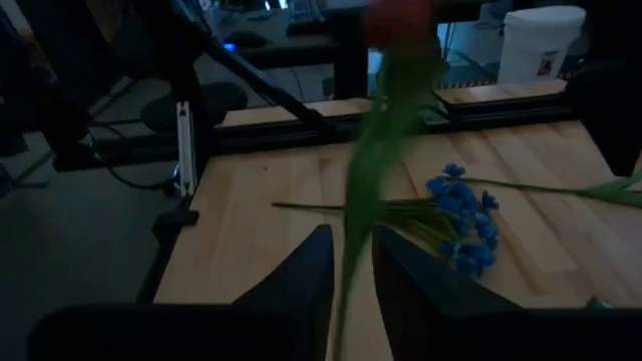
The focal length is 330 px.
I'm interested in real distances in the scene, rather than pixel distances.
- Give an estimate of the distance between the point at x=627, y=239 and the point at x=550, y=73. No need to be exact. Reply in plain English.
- That's roughly 2.3 meters.
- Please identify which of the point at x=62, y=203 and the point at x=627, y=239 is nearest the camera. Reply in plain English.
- The point at x=627, y=239.
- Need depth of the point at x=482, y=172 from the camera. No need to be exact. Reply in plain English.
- 0.5 meters.
